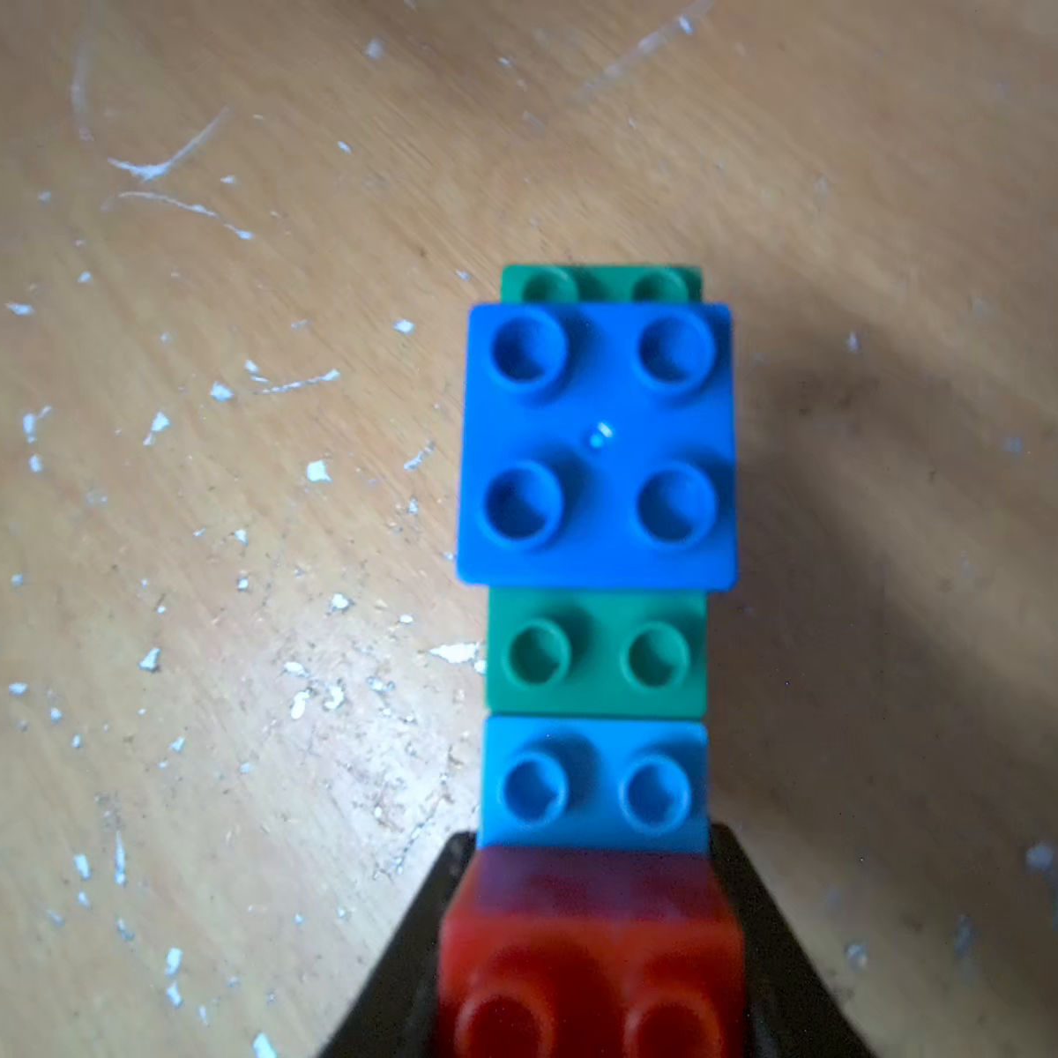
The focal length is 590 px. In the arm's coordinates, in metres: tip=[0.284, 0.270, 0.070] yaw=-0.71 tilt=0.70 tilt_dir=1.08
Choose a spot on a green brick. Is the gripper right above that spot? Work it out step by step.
Green brick: pixel (585, 651)
Going straight down, the gripper lands at: (572, 862)
Error right in the picture ≈ 0.006 m
Error up in the picture ≈ 0.030 m
Picture right, in the arm's axes = (cos(yaw), sin(yaw)) = (cos(-0.71), sin(-0.71)) = (0.758, -0.652)
Picture up, in the arm's axes = (-sin(yaw), cos(yaw)) = (0.652, 0.758)
Move = error right · picture right + error up · picture up = 0.006 · (0.758, -0.652) + 0.030 · (0.652, 0.758) = (0.024, 0.019) m
Target = tip + move = (0.284, 0.270) + (0.024, 0.019) = (0.308, 0.289) m
Length of the move = √(0.024² + 0.019²) = 0.031 m
Lined up (within 0.02 m)? 0.031 ≥ 0.02, so no
